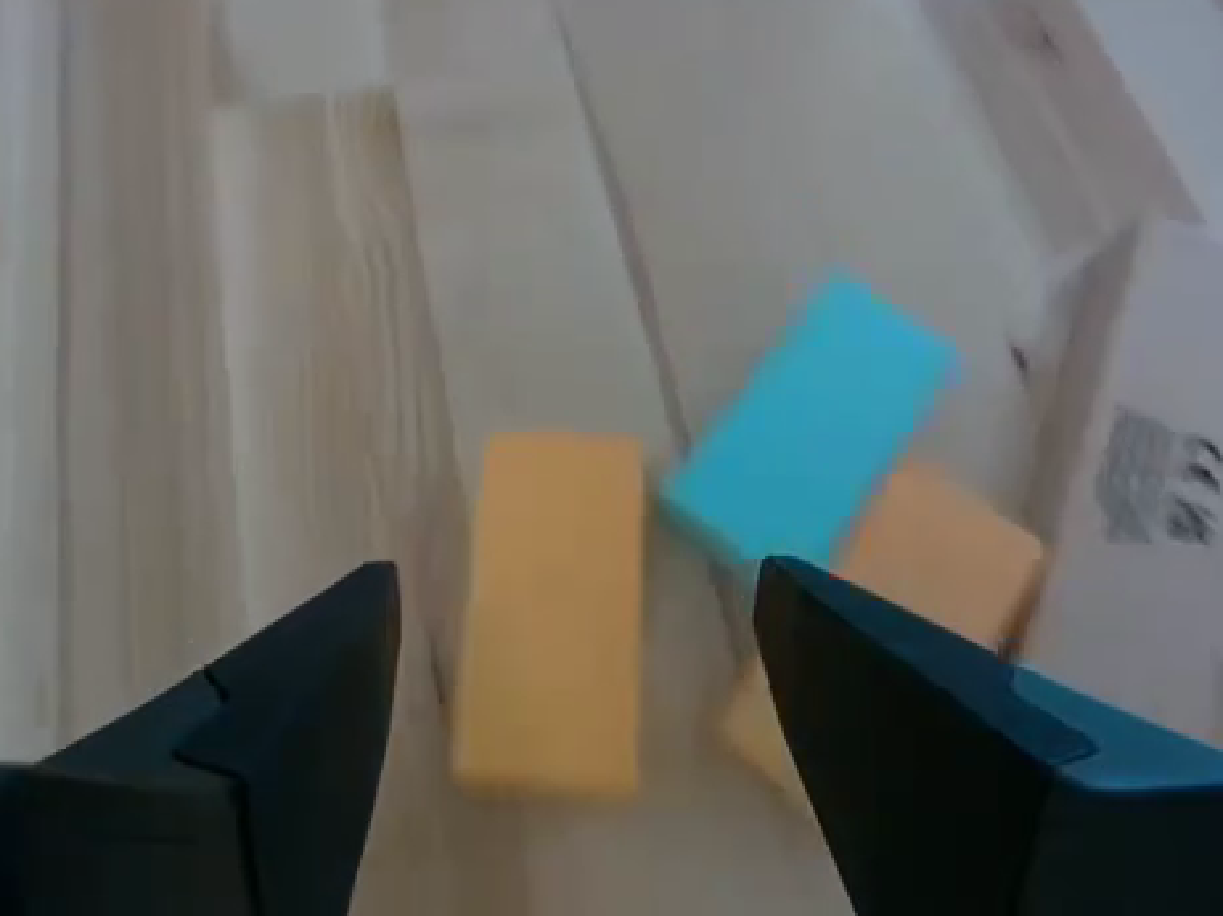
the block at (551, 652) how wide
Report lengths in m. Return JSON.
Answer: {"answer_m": 0.029}
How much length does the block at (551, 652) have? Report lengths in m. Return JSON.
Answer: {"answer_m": 0.062}
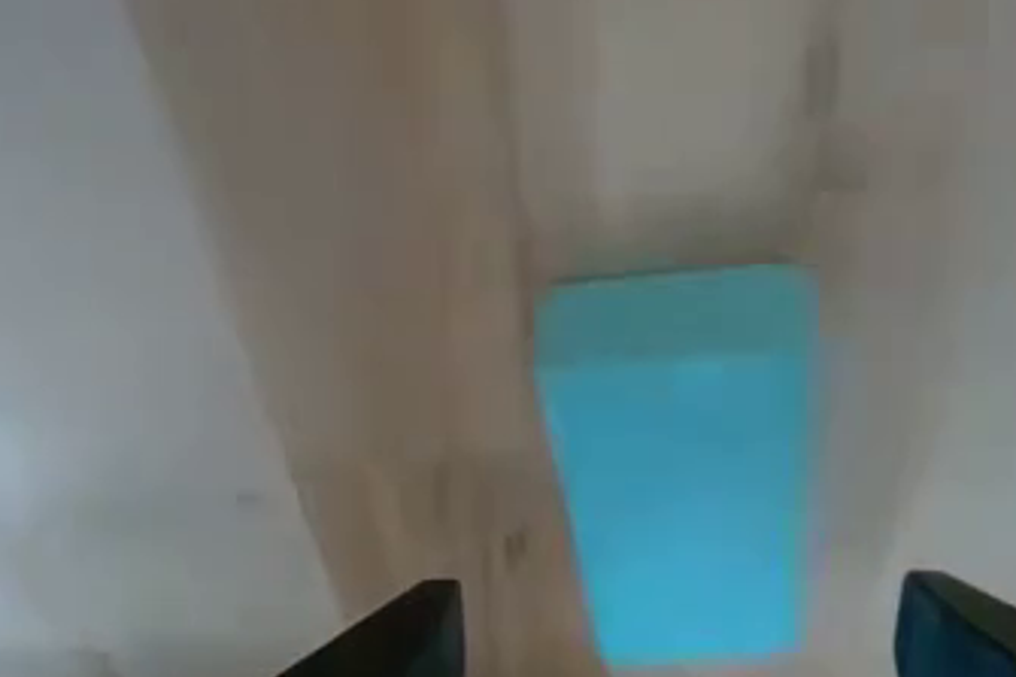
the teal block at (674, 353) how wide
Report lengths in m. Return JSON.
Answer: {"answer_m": 0.031}
